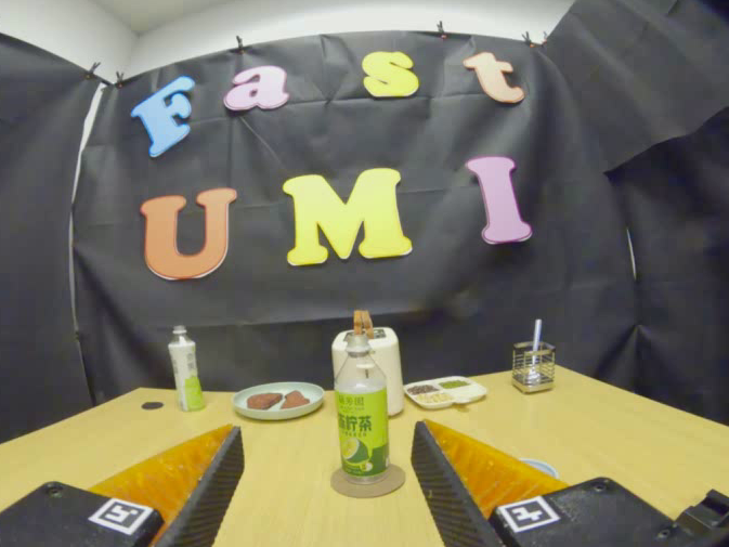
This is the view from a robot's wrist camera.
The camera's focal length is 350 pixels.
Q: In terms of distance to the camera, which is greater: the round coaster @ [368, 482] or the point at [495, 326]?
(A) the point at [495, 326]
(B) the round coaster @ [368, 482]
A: A
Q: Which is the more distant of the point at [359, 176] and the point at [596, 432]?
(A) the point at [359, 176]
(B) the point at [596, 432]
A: A
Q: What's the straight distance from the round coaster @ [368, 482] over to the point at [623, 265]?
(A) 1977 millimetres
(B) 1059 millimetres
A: B
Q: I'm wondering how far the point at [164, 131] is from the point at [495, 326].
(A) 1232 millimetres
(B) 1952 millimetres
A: A
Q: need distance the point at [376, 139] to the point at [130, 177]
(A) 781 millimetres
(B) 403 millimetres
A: A
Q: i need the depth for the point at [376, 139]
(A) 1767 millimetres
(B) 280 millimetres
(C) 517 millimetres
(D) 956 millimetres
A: D
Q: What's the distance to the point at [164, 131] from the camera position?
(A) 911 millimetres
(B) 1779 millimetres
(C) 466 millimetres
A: A
